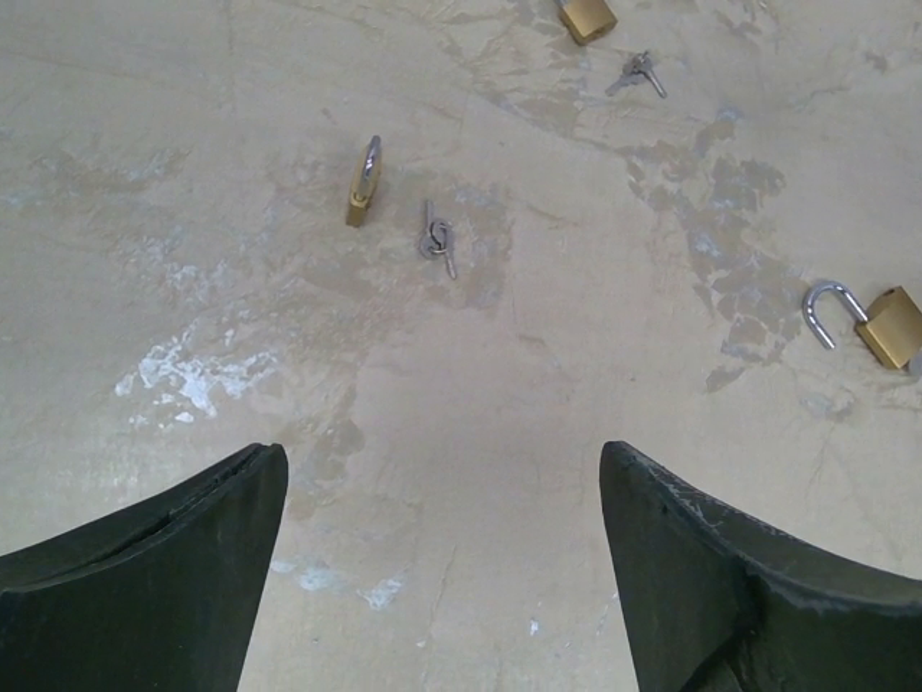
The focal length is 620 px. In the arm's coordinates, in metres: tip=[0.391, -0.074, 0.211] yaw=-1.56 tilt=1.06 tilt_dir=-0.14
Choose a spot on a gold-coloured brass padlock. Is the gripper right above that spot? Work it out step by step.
Gold-coloured brass padlock: at (363, 186)
Going straight down, the gripper lands at: (360, 469)
Offset right in the picture ≈ -0.008 m
Offset up in the picture ≈ 0.140 m
Picture right, in the arm's axes = (cos(yaw), sin(yaw)) = (cos(-1.56), sin(-1.56)) = (0.011, -1.000)
Picture up, in the arm's axes = (-sin(yaw), cos(yaw)) = (1.000, 0.011)
Move = offset right × picture right + offset up × picture up = -0.008 × (0.011, -1.000) + 0.140 × (1.000, 0.011) = (0.140, 0.010) m
Goal = tip + move = (0.391, -0.074) + (0.140, 0.010) = (0.531, -0.064) m
Length of the move = √(0.140² + 0.010²) = 0.140 m
Lined up (within 0.02 m)? 0.140 ≥ 0.02, so no
